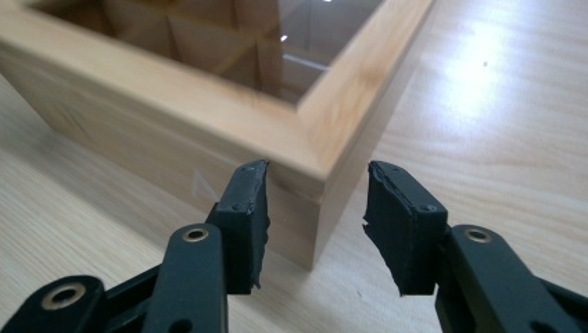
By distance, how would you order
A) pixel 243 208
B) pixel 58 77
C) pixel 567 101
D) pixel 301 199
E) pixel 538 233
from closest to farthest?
pixel 243 208 → pixel 301 199 → pixel 58 77 → pixel 538 233 → pixel 567 101

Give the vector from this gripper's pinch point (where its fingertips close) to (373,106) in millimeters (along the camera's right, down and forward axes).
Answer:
(26, -33, 19)

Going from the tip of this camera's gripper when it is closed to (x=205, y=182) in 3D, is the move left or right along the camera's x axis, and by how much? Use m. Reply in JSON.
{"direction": "left", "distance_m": 0.053}

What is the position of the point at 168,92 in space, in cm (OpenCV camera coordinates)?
(-5.3, -3.1, 12.7)

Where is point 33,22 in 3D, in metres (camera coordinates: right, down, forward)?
(-0.138, -0.077, 0.160)

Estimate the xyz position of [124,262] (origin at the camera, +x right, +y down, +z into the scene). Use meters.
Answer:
(-0.096, 0.055, 0.170)

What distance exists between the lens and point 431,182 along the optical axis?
0.662 feet

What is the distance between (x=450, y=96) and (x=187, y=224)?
230 millimetres

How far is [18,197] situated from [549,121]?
388 mm

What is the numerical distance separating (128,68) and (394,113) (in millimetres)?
189

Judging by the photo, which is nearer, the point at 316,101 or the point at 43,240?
the point at 316,101

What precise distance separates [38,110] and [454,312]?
0.276m

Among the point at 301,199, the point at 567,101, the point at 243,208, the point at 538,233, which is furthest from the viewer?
the point at 567,101

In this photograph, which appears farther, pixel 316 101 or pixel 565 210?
pixel 565 210

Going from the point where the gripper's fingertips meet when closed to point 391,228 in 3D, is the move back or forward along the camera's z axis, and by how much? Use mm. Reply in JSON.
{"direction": "back", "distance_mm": 31}

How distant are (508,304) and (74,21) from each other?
0.276 meters

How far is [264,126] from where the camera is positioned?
0.116 m

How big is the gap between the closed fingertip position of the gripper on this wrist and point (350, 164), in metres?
0.020

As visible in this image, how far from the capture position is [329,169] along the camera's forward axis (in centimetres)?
10.5

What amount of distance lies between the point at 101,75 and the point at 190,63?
3.42 inches

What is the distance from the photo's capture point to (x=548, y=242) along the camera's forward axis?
0.574 feet

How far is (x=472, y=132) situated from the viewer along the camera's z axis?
229mm

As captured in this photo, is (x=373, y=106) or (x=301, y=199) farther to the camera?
(x=373, y=106)

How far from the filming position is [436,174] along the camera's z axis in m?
0.206

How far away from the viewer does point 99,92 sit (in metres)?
0.141

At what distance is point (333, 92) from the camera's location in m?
0.129

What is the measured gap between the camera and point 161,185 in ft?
0.640
